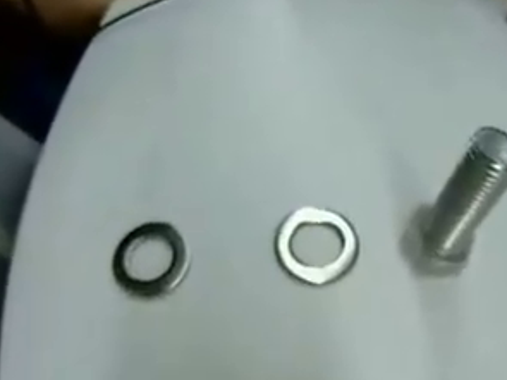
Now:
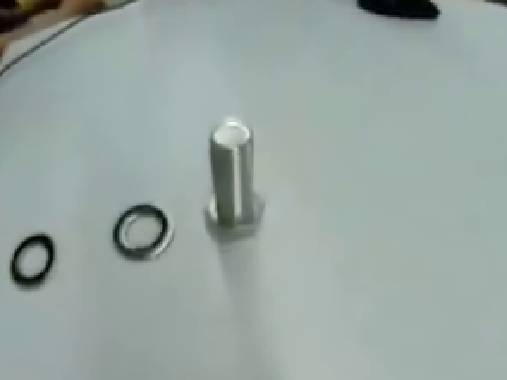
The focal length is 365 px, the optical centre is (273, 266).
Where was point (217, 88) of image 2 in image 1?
[384, 81]
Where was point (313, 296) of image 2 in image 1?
[506, 360]
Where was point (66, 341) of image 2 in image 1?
[181, 379]
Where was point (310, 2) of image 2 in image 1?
[459, 9]
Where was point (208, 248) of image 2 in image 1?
[393, 281]
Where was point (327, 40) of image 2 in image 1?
[488, 52]
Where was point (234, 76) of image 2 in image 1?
[401, 71]
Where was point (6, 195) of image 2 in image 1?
[104, 163]
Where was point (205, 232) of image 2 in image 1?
[388, 260]
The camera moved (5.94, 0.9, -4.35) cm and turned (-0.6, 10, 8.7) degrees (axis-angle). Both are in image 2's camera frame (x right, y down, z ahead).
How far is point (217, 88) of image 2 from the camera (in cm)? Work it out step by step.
Same point in image 1: (384, 81)
Lens distortion: too large to triangulate
Depth ≈ 25.5 cm
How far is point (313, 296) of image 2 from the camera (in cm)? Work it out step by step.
Same point in image 1: (506, 360)
Lens distortion: too large to triangulate
Depth ≈ 18.8 cm
